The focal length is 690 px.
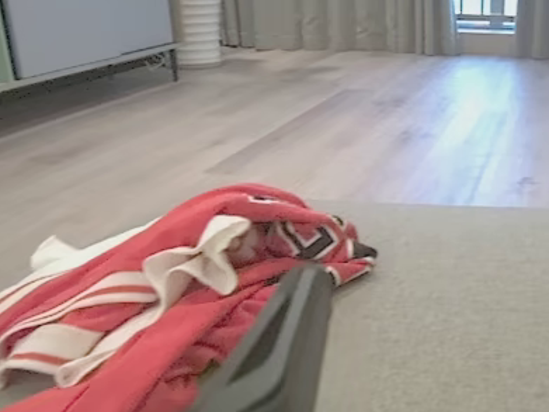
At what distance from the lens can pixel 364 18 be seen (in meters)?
3.874

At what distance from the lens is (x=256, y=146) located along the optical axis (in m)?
2.136

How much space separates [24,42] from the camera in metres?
2.375

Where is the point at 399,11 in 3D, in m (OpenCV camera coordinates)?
(0.685, -1.076, 3.791)

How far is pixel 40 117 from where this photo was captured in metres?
2.618

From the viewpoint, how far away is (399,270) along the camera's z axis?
1.315 feet

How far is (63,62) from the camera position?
2.536 metres

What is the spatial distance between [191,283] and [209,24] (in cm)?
326.1

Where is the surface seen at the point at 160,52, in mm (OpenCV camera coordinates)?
(-482, -686, 3341)

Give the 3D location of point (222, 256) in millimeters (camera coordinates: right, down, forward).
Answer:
(-22, 24, 338)

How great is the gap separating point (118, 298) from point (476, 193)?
1400 millimetres

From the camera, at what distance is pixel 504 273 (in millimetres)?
378

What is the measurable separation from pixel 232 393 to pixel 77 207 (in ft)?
5.596

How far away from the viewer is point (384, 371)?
305mm

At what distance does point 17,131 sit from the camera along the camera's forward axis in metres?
2.471
